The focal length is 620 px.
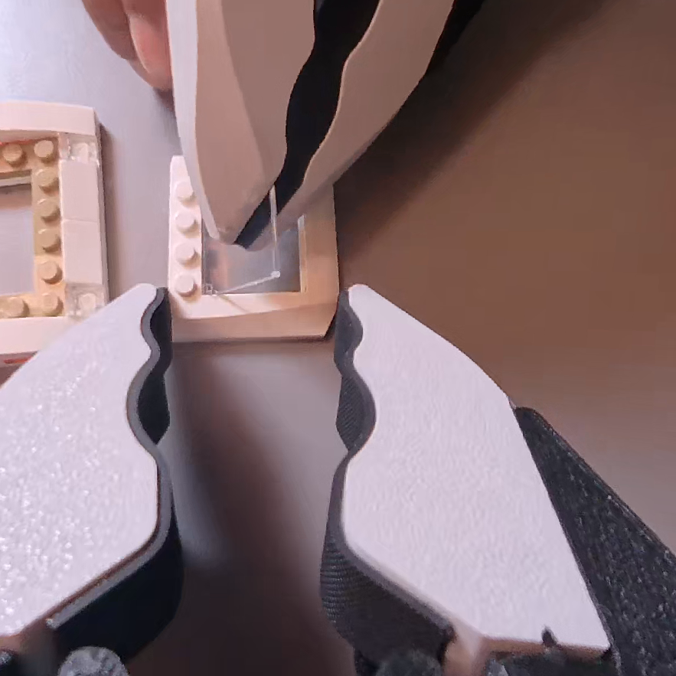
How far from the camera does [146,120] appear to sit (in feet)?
0.516

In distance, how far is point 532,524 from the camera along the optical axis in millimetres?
79

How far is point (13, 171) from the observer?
14.3 cm

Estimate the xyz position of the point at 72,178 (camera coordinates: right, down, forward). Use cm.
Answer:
(-6.6, -3.9, 14.3)

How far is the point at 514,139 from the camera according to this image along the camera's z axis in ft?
0.542

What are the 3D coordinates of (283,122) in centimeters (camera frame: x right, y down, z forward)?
(-1.2, -4.2, 12.0)

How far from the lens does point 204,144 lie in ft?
0.388

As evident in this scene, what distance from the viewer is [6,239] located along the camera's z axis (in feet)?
0.476

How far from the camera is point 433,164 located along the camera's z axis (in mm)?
161

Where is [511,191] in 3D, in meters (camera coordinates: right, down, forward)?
(0.041, -0.037, 0.161)

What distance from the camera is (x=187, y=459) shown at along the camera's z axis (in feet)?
0.447

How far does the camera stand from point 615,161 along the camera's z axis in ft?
0.544
